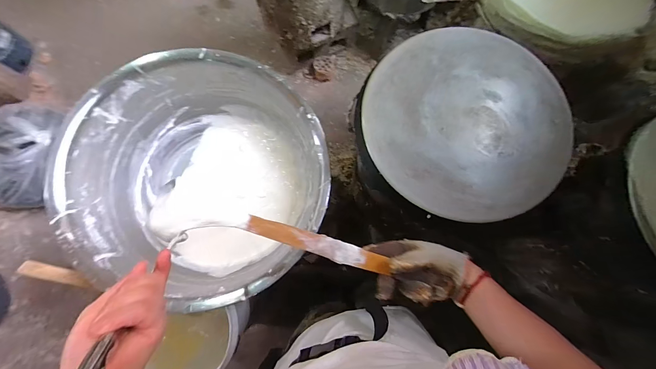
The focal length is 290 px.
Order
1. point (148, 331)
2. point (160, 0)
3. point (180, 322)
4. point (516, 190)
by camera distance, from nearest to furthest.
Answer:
point (148, 331), point (516, 190), point (180, 322), point (160, 0)

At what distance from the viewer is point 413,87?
1.791 feet

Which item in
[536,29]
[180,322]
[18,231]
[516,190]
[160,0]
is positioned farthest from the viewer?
[160,0]

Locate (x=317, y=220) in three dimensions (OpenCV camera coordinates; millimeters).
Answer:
(-23, 78, 631)

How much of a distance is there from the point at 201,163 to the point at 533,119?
0.778 meters

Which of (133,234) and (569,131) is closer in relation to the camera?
(569,131)

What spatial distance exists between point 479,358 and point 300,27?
4.077 feet

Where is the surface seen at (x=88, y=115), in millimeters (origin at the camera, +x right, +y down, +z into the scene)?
(-507, -146, 609)

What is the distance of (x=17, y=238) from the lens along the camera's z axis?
4.384 ft

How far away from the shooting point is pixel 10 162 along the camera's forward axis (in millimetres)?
1253

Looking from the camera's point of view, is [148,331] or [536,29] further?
[536,29]

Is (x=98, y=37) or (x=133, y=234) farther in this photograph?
(x=98, y=37)

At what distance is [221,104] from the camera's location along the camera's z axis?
0.789 m

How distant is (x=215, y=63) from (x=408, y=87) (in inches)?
17.48

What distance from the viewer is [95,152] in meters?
0.653

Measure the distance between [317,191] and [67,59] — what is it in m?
1.797

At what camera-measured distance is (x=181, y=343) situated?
670mm

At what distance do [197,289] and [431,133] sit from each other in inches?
22.31

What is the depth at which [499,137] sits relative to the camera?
1.712 ft

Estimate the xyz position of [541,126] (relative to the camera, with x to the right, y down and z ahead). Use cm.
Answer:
(39.0, -10.6, 52.6)

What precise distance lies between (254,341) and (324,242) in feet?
3.572

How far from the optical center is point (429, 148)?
52.3 centimetres

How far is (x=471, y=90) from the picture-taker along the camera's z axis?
547 millimetres
